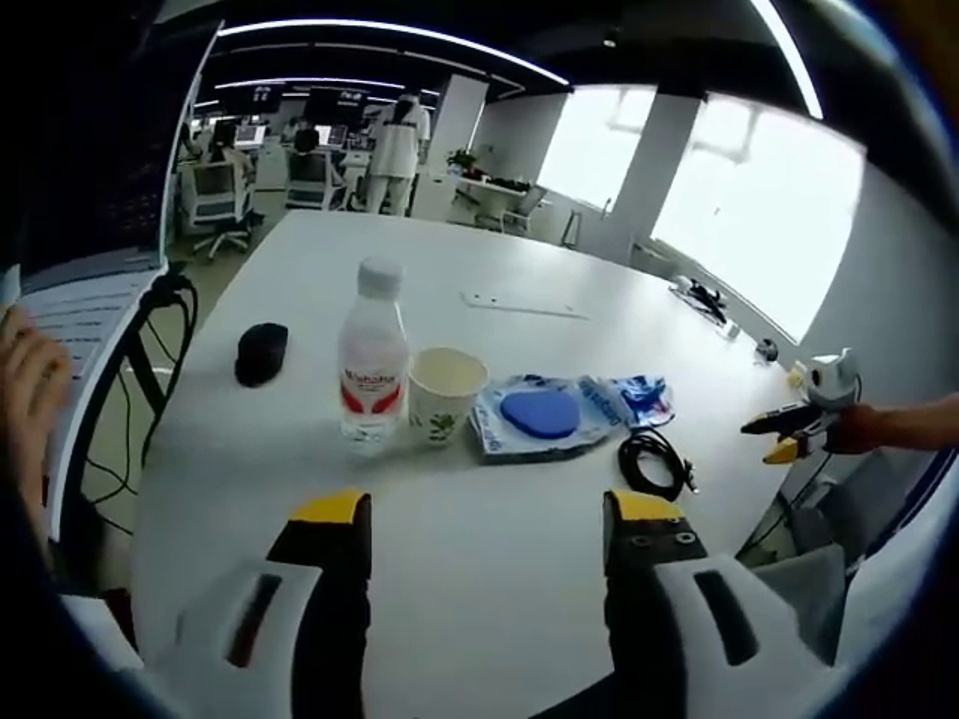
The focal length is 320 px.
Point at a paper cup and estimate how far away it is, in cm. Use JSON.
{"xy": [447, 397], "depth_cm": 25.3}
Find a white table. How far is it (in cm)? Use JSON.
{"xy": [495, 569], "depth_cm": 21.7}
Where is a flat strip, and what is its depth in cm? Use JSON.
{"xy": [525, 307], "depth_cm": 63.5}
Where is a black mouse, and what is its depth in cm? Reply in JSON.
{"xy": [261, 352], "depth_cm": 28.1}
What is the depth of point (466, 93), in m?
4.488
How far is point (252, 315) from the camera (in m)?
0.369
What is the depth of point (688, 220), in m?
2.305
